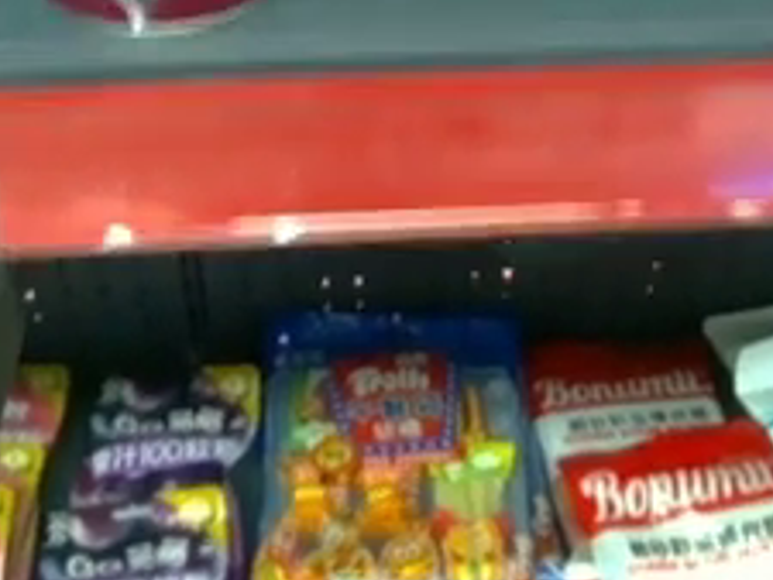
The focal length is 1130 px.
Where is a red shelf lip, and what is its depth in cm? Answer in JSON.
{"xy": [465, 152], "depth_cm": 27.7}
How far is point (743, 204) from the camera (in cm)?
28.5
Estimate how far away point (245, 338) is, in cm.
73.6
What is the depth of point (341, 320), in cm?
71.4
